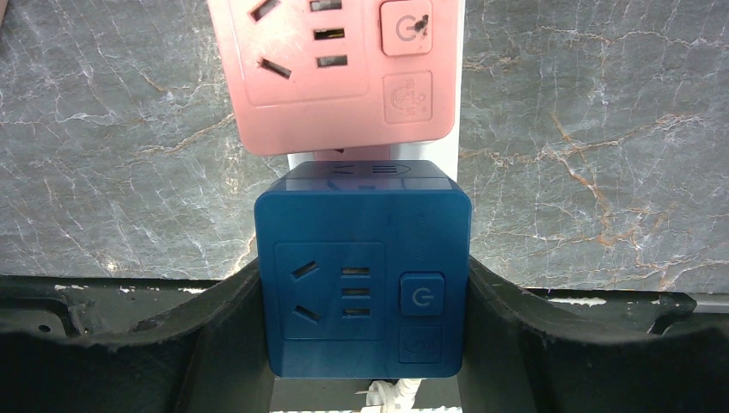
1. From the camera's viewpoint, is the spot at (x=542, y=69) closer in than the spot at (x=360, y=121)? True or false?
false
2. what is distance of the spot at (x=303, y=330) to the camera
roughly 4.2 inches
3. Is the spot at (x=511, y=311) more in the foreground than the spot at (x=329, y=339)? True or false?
true
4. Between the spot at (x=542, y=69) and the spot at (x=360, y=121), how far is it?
roughly 5.3 inches
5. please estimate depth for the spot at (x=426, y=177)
roughly 4.5 inches
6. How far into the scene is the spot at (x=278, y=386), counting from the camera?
roughly 10.6 inches
